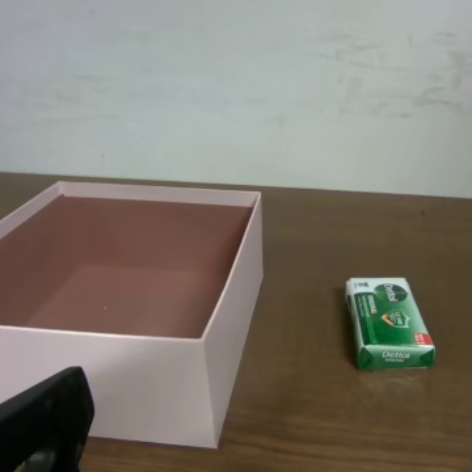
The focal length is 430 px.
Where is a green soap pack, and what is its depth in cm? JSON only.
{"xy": [393, 340], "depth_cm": 31.5}
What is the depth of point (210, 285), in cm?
41.4
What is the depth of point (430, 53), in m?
0.53
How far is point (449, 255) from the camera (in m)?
0.47
